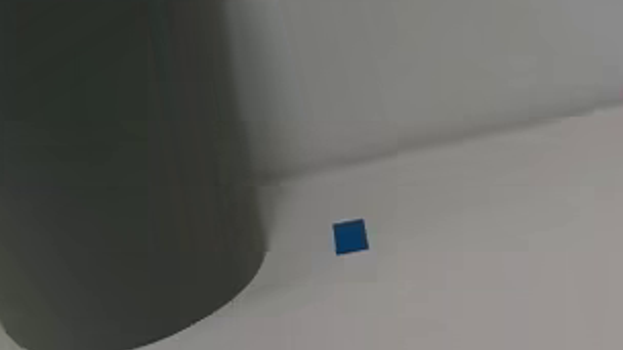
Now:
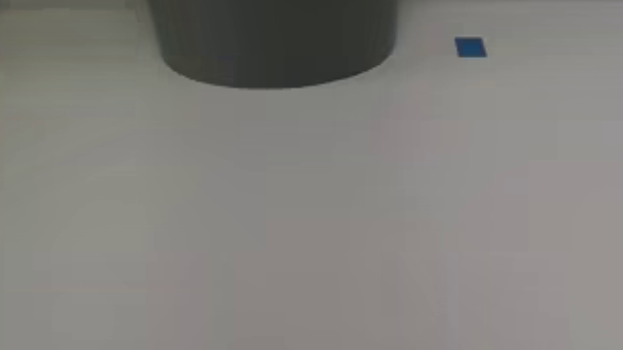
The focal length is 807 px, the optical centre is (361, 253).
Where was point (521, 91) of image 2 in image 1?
[410, 290]
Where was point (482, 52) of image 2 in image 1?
[364, 241]
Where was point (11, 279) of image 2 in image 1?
out of view
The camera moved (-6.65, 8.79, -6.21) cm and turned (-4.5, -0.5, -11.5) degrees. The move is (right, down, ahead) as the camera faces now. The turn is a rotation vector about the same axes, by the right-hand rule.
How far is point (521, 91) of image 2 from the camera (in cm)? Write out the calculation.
Same point in image 1: (410, 290)
Lens distortion: small
Corrected for the turn = (410, 290) rotated by (4.5, 0.5, 11.5) degrees = (415, 237)
Shift in y = 237 - 91 = 146 px
Pixels from centre = 237 - 253 = -16 px
Depth = (focal length × move down - pixels from centre × move ahead) / shift = (807 × 8.79 - (-16) × (-6.21)) / 146 = (7093.53 - 99.36) / 146 = 6994.17 / 146 = 47.9 cm
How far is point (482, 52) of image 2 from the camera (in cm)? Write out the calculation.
Same point in image 1: (364, 241)
Lens distortion: small
Corrected for the turn = (364, 241) rotated by (4.5, 0.5, 11.5) degrees = (380, 179)
Shift in y = 179 - 52 = 127 px
Pixels from centre = 179 - 253 = -74 px
Depth = (focal length × move down - pixels from centre × move ahead) / shift = (807 × 8.79 - (-74) × (-6.21)) / 127 = (7093.53 - 459.54) / 127 = 6633.99 / 127 = 52.2 cm
